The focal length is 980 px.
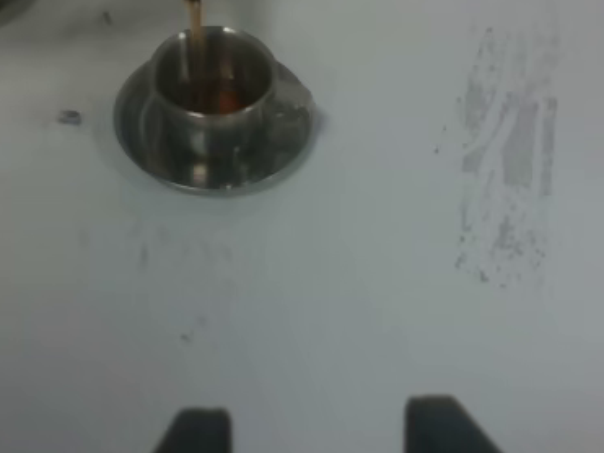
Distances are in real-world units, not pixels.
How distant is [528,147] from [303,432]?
18.8cm

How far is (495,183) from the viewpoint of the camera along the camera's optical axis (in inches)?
18.30

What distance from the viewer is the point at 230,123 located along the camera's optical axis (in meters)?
0.430

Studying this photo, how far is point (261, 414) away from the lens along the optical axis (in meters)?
0.385

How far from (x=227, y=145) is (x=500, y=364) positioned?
152 mm

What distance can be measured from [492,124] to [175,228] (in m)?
0.168

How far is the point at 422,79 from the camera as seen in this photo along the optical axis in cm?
50.4

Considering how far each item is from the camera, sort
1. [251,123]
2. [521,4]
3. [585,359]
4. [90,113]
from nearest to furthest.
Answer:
[585,359] → [251,123] → [90,113] → [521,4]

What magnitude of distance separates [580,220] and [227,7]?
0.713 feet

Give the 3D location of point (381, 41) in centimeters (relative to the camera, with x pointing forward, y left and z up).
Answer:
(51.9, -4.2, 9.8)

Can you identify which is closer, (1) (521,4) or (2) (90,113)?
(2) (90,113)

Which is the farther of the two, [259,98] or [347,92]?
[347,92]

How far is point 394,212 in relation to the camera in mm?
450

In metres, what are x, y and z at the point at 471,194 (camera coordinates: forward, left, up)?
(0.460, -0.079, 0.015)

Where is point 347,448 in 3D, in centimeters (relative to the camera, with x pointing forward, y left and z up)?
(37.9, -1.7, -8.5)

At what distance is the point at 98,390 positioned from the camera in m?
0.386

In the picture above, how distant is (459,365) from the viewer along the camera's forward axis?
40.4 cm

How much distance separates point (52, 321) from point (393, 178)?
169 millimetres

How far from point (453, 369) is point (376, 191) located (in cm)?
9.6

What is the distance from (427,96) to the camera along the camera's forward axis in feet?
1.631

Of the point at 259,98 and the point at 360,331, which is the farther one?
the point at 259,98

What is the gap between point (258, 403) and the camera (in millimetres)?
388

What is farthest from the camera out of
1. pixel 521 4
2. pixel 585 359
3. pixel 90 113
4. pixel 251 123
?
pixel 521 4
